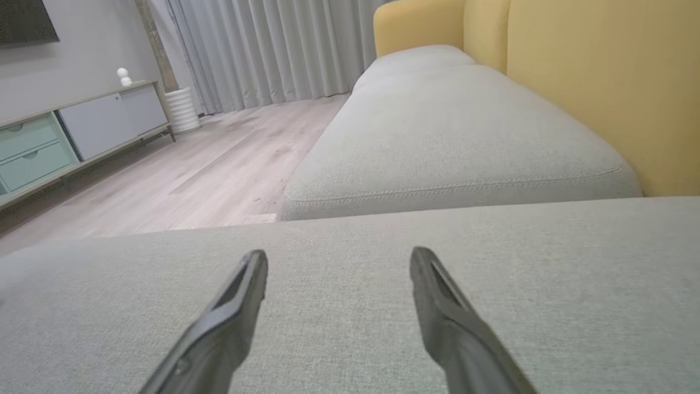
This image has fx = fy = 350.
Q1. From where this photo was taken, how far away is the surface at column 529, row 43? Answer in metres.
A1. Approximately 1.102 metres.

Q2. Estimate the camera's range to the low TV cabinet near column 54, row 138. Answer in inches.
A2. Approximately 76.1 inches.

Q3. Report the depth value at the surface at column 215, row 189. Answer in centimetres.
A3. Approximately 170.4 centimetres.

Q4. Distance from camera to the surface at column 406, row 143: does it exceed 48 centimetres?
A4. Yes.

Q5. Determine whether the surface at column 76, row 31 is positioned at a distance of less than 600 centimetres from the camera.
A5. Yes.

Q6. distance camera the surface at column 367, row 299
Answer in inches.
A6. Approximately 9.9 inches.

